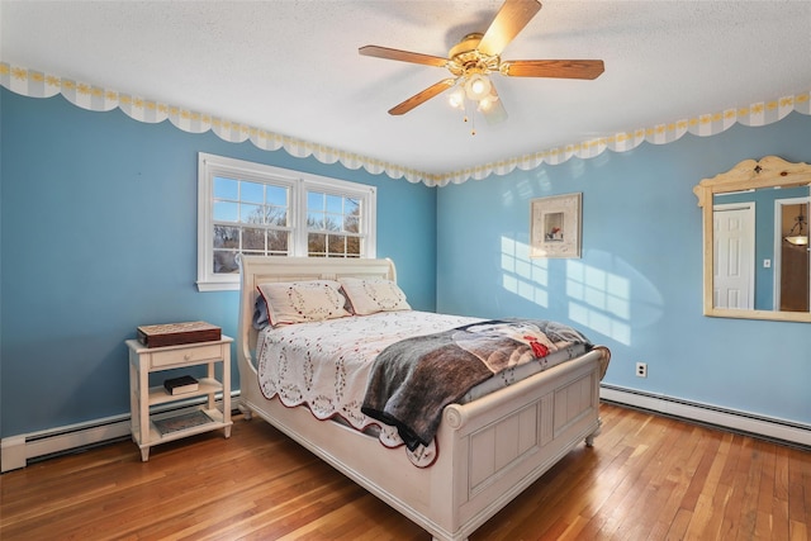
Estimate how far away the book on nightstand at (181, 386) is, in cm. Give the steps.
Edge pixels: (164, 388), (198, 381)
Real span ~ 23.3 cm
Apparent span = sqrt((198 - 164)**2 + (388 - 381)**2) = 35 px
Focal length ~ 380 px
Depth = focal length * real span / apparent span = 380 * 23.3 / 35 = 253.0 cm
